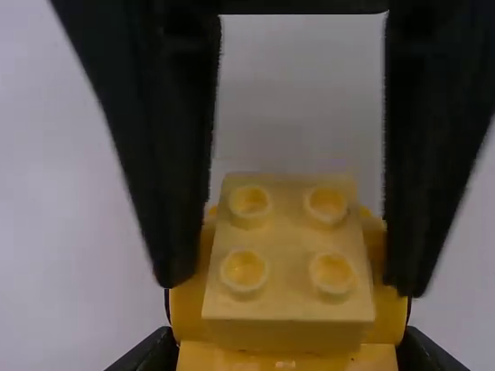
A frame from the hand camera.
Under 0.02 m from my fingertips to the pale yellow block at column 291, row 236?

No

